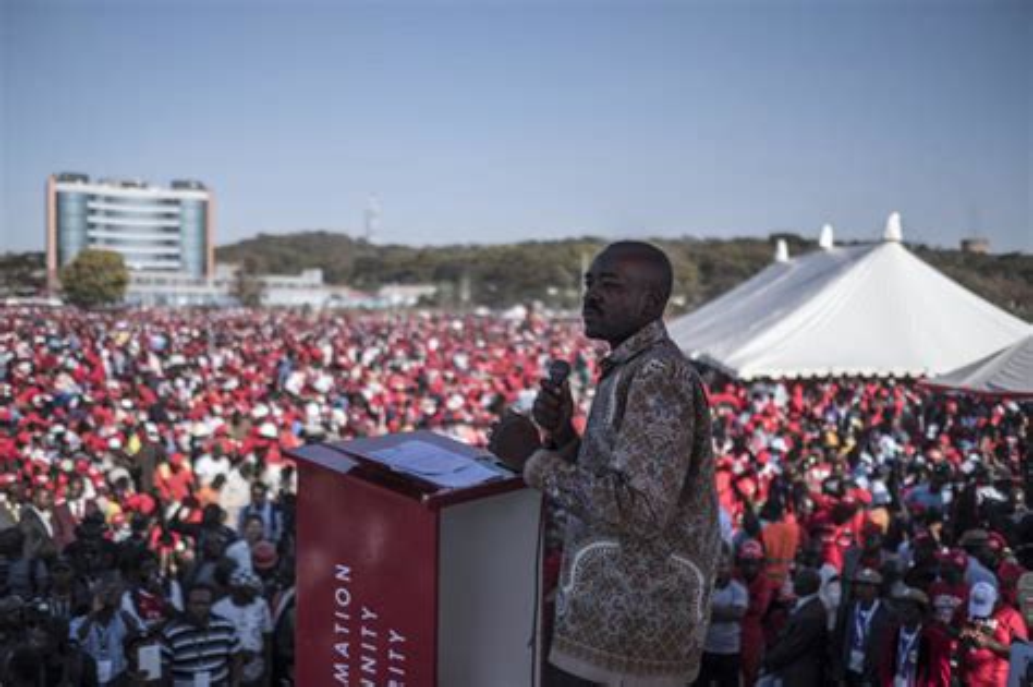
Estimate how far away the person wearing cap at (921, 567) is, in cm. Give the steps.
Edge pixels: (930, 536), (916, 587)
Actual size ≈ 32.8 cm
Size in the image = √((930 - 916)² + (587 - 536)²) = 53 px
Focal length ≈ 930 px
Depth = focal length · actual size / size in the image = 930 · 32.8 / 53 = 575.5 cm
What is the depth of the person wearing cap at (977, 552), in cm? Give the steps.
Edge pixels: (973, 528), (982, 581)
Actual size ≈ 33.2 cm
Size in the image = √((982 - 973)² + (581 - 528)²) = 54 px
Depth = focal length · actual size / size in the image = 930 · 33.2 / 54 = 571.8 cm
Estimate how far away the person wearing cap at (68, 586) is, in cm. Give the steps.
Edge pixels: (66, 560), (66, 622)
Actual size ≈ 32.4 cm
Size in the image = 622 - 560 = 62 px
Depth = focal length · actual size / size in the image = 930 · 32.4 / 62 = 486.0 cm
